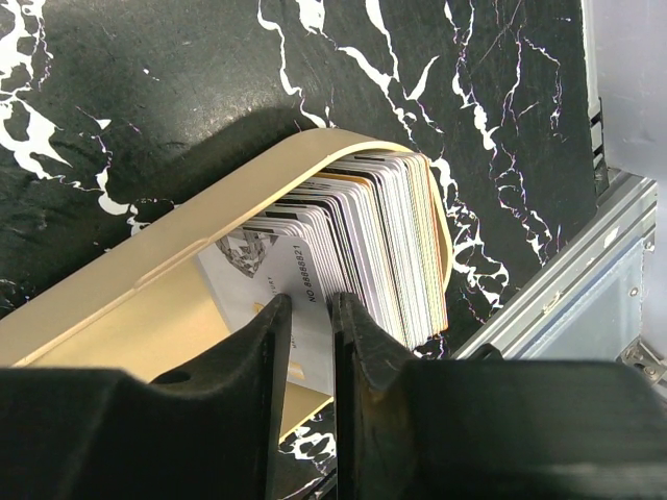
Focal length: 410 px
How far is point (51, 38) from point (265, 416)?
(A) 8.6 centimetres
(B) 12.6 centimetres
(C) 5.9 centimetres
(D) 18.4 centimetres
(B)

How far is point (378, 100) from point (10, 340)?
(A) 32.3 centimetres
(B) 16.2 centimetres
(B)

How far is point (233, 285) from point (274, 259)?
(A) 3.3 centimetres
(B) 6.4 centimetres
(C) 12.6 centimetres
(A)

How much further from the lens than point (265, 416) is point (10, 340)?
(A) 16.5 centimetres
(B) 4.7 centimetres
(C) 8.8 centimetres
(B)

